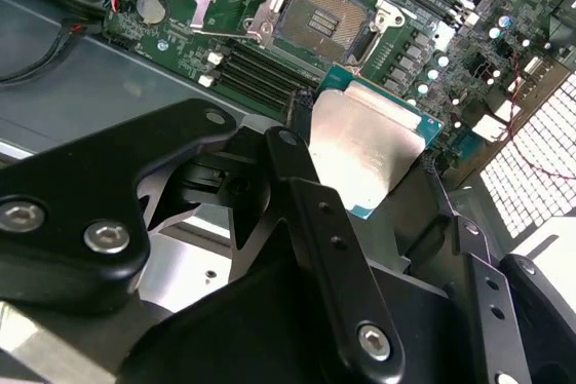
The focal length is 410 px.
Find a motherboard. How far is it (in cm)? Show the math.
Pixel: (432, 10)
Opposite edges: (108, 36), (548, 36)
Span in the image = 548 - 108 = 440 px
True span: about 33.0 cm
Depth = focal length * true span / span in the image = 410 * 33.0 / 440 = 30.8 cm
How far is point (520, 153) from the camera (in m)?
0.295
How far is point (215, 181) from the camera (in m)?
0.106
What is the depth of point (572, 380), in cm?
8.9
